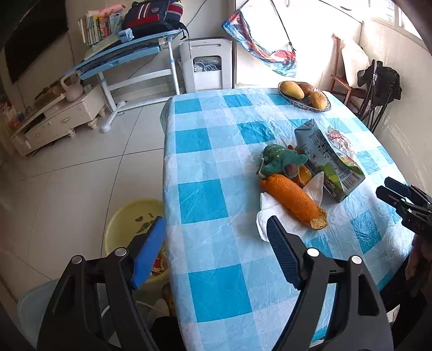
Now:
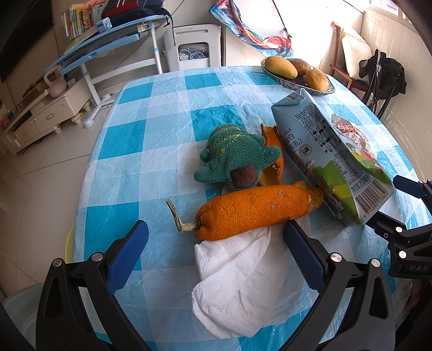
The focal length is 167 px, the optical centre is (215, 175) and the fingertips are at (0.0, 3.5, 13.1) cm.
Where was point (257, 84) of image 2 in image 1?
[276, 105]
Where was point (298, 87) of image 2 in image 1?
[305, 107]
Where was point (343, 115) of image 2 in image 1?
[336, 127]
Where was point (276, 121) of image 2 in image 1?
[296, 138]
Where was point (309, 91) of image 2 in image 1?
[313, 110]
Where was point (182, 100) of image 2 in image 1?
[228, 115]
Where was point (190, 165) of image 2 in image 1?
[247, 158]
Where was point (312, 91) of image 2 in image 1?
[314, 110]
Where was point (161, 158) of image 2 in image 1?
[227, 153]
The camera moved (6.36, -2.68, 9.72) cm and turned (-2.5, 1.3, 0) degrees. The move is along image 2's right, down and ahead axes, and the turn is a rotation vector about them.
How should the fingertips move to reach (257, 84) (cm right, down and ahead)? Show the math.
In image 1: (276, 105)
Lens distortion: too large to triangulate
Estimated depth ≈ 23.5 cm
Right of the camera ≈ 6.8 cm
Down from the camera ≈ -14.5 cm
Offset = (right, down, depth) - fingertips = (6.8, -14.5, 23.5) - (0.0, 3.5, 13.1) = (6.8, -18.0, 10.4) cm
Between the fingers? no
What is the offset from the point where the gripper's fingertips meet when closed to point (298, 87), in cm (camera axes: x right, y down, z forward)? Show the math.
In image 1: (305, 107)
Lens distortion: too large to triangulate
Estimated depth ≈ 22.3 cm
Right of the camera ≈ 13.9 cm
Down from the camera ≈ -14.5 cm
Offset = (right, down, depth) - fingertips = (13.9, -14.5, 22.3) - (0.0, 3.5, 13.1) = (13.9, -18.0, 9.2) cm
Between the fingers? no
